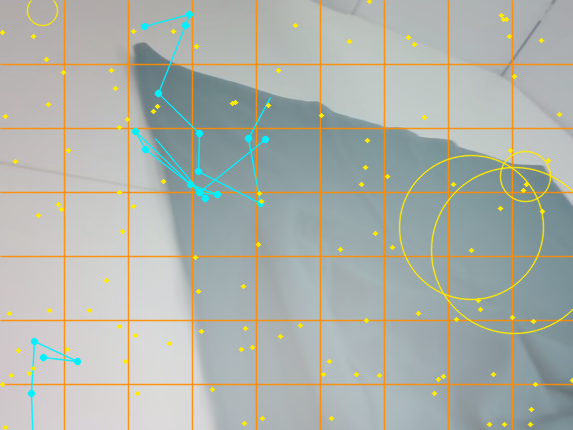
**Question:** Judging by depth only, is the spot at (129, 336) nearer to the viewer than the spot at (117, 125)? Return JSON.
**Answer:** {"estimate": true}

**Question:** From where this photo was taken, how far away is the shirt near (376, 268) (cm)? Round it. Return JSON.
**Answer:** {"estimate_cm": 37}

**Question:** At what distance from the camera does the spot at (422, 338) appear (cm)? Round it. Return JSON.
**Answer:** {"estimate_cm": 33}

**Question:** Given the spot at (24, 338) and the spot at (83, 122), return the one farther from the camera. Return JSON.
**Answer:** {"estimate": "spot at (83, 122)"}

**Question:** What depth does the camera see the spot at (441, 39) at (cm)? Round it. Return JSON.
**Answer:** {"estimate_cm": 101}

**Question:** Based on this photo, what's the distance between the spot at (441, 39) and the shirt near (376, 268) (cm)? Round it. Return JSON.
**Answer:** {"estimate_cm": 77}

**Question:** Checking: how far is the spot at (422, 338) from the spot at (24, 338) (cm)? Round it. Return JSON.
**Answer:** {"estimate_cm": 22}

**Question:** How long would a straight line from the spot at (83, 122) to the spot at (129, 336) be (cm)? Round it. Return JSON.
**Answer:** {"estimate_cm": 17}

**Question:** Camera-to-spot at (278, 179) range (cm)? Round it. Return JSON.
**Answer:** {"estimate_cm": 40}

